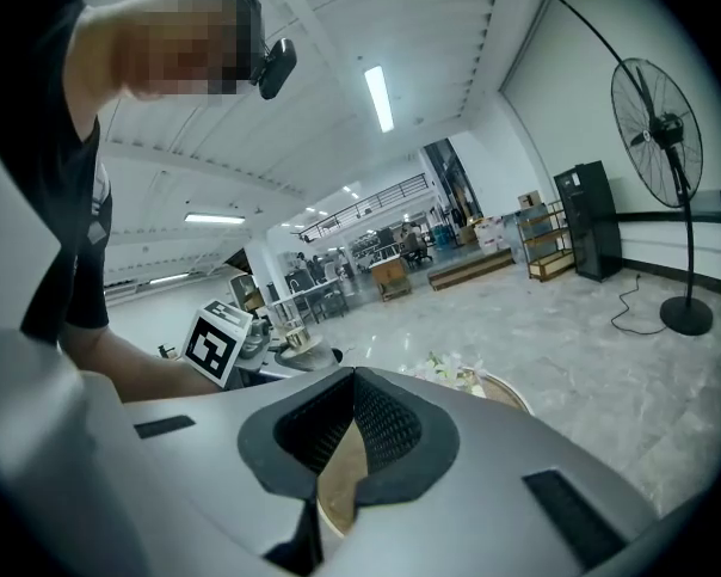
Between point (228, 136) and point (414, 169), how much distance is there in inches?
199.45

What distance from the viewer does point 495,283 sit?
7.206 feet

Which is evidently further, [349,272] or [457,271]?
[349,272]

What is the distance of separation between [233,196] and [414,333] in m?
3.736

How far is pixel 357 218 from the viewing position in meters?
5.073

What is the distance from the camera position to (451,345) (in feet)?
4.732

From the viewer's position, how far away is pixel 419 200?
4.975m

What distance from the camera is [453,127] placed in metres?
2.641

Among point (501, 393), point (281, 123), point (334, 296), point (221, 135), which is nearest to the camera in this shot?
point (501, 393)

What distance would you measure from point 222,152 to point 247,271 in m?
4.279

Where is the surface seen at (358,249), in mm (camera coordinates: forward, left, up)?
(5130, 49, 1147)

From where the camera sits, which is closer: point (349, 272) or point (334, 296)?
point (334, 296)

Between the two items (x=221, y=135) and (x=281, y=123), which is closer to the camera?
(x=221, y=135)

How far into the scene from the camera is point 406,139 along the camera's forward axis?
9.595ft

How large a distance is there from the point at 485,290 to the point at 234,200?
447.4 centimetres

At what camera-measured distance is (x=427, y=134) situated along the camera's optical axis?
280.7cm

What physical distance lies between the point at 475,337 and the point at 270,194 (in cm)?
409.6

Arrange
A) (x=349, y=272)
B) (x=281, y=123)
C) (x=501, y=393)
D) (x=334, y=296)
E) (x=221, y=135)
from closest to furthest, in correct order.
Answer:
(x=501, y=393) < (x=221, y=135) < (x=281, y=123) < (x=334, y=296) < (x=349, y=272)

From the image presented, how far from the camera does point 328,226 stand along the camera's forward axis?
5.138 m

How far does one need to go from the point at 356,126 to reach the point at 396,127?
876 millimetres

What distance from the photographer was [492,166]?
8.675ft

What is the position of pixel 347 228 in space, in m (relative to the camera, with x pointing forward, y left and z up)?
(5.103, 0.364, 1.761)

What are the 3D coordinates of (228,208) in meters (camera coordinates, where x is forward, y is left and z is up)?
(2.917, 2.667, 1.601)
